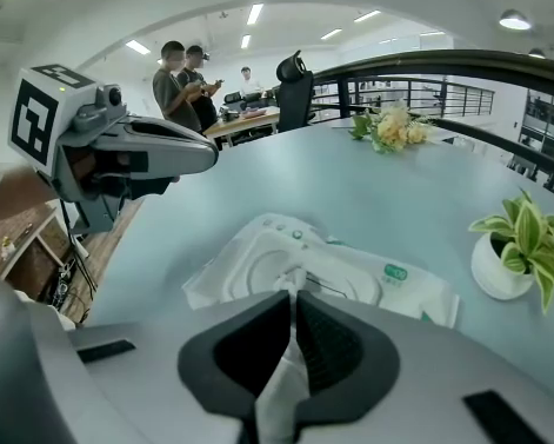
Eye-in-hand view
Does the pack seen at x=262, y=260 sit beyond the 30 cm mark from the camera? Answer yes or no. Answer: no
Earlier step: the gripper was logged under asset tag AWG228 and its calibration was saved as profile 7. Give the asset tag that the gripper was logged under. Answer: AWG228
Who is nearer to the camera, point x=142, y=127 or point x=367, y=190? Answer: Of point x=142, y=127 and point x=367, y=190, the shallower in depth is point x=142, y=127.
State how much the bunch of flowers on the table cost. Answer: The photo doesn't show what the flowers cost, so I can't tell.
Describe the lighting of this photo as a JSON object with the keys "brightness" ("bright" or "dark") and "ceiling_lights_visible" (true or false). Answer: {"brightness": "bright", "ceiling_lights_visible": true}
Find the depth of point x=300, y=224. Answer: From the lens, point x=300, y=224 is about 14.9 cm away.
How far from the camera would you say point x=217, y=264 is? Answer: From the lens, point x=217, y=264 is about 14.8 cm away.
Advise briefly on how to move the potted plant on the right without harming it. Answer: Hold the pot, not the leaves.
